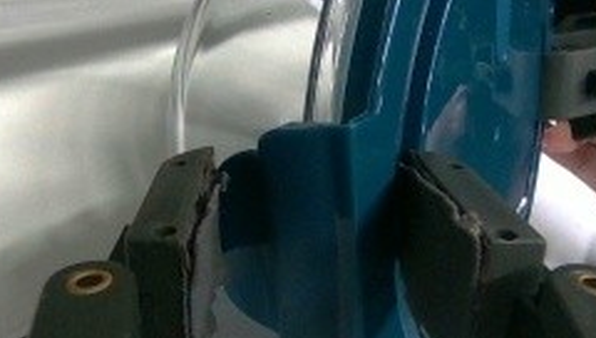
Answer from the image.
Depth of pixel (75, 58) from the viewer? [cm] No need to be exact.
20 cm
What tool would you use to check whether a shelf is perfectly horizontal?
A spirit level
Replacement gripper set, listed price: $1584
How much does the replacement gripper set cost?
The replacement gripper set costs $1584.
Please report the distance between the lens and the blue lid at (468, 41). [cm] No need to be exact.
15 cm
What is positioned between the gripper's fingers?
Part of a shiny teal-blue object that looks like plastic is between the fingers.
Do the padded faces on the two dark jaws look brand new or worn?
They look worn, with frayed and ragged edges.
Pixel (453, 8) — depth? [cm] No need to be exact.
13 cm
Depth to pixel (507, 172), please. [cm] No need to be exact.
20 cm
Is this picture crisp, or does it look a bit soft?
It looks a bit soft and low in resolution, without much fine detail.
